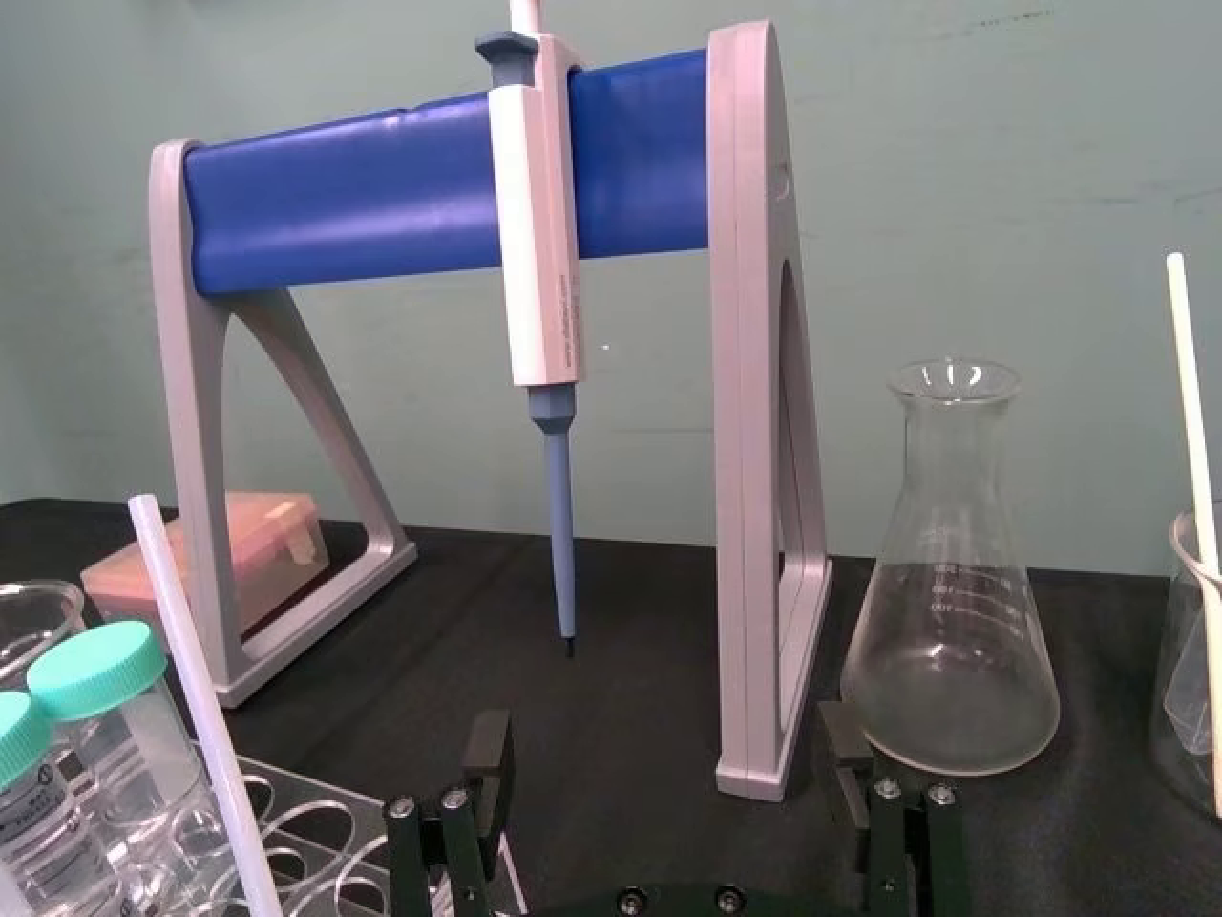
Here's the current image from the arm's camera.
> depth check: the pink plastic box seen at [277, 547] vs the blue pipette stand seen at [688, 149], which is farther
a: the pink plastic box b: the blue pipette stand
a
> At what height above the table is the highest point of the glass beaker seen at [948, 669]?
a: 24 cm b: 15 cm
b
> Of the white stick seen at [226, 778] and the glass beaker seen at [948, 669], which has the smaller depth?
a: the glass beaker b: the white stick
b
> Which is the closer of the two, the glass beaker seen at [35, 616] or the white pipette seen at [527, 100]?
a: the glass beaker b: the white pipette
b
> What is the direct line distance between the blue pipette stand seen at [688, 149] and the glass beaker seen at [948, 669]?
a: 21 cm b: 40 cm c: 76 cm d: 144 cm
a
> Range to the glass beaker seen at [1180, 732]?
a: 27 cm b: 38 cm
a
